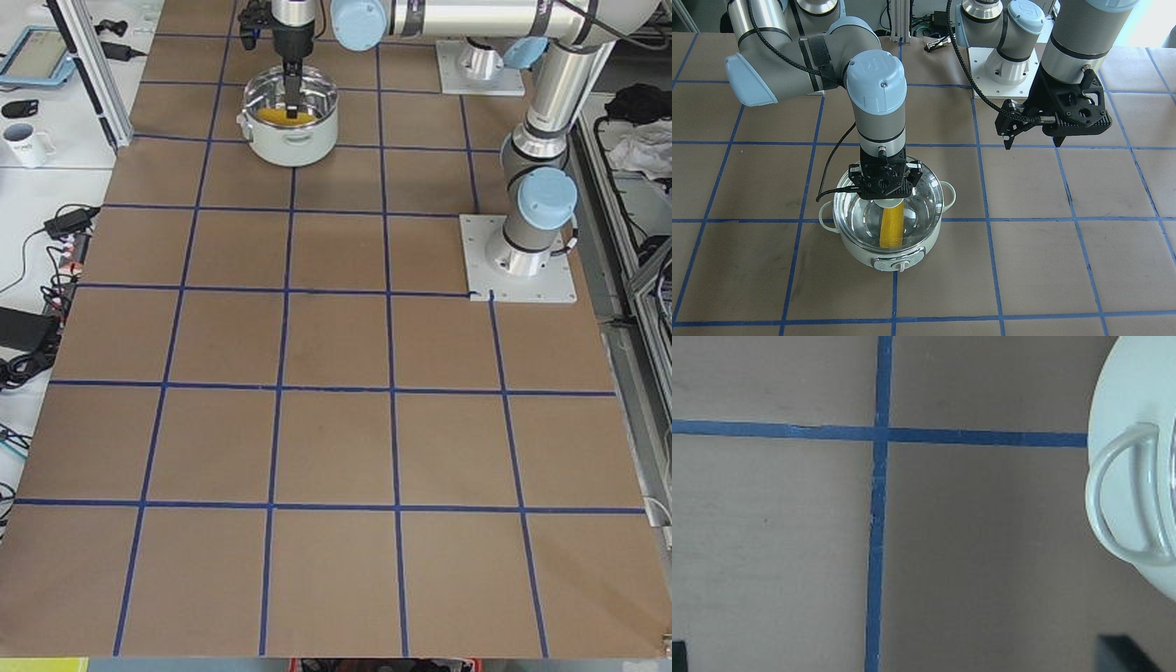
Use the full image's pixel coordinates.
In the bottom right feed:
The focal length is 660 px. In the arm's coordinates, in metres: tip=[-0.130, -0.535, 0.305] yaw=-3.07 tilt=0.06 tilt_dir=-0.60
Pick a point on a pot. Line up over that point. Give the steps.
Pot: at (1146, 399)
Spot straight below the gripper: (871, 467)
Error right in the image ≈ 0.145 m
Error up in the image ≈ 0.052 m
Image right, in the arm's axes = (cos(yaw), sin(yaw)) = (cos(-3.07), sin(-3.07)) = (-0.997, -0.072)
Image up, in the arm's axes = (-sin(yaw), cos(yaw)) = (0.072, -0.997)
Move = error right * image right + error up * image up = 0.145 * (-0.997, -0.072) + 0.052 * (0.072, -0.997) = (-0.141, -0.062) m
New position = tip + move = (-0.130, -0.535) + (-0.141, -0.062) = (-0.271, -0.597) m
Distance to move = sqrt((-0.141)^2 + (-0.062)^2) = 0.154 m
Lined up to begin with (within 0.02 m)? 0.154 >= 0.02, so no
